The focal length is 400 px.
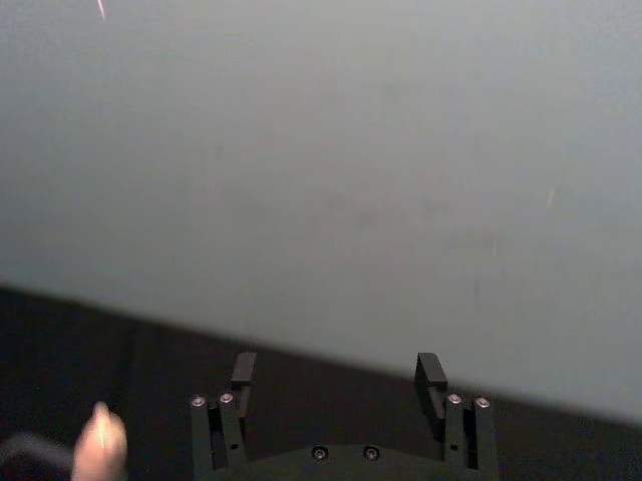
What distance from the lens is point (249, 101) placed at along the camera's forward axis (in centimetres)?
38.4

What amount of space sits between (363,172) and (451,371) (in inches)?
8.96

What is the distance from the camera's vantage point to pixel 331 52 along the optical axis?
348 millimetres

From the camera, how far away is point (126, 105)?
0.426m

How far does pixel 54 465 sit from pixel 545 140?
15.05 inches

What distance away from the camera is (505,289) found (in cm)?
37.1

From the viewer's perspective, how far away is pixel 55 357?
1.395ft

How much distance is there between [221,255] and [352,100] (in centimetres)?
22.4

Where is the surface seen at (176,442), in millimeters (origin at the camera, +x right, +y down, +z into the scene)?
(-121, 172, 334)

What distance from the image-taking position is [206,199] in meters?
0.435

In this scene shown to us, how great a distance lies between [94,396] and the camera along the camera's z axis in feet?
1.230

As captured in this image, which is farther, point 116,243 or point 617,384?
point 116,243

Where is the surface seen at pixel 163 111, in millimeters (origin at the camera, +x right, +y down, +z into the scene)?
(-165, -137, 416)

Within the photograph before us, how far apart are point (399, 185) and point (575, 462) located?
277mm

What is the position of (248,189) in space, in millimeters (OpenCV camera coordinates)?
(-74, -54, 417)

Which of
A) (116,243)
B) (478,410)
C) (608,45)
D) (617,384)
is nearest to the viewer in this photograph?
(478,410)

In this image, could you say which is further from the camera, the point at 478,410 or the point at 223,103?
the point at 223,103

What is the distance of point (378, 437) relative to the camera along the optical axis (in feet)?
1.130

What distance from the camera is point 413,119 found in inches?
13.64

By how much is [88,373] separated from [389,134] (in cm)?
38.3

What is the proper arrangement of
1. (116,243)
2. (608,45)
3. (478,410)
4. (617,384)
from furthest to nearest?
(116,243) > (617,384) > (608,45) > (478,410)

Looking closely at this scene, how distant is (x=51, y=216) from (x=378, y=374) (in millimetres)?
456

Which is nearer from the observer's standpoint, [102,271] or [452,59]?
[452,59]
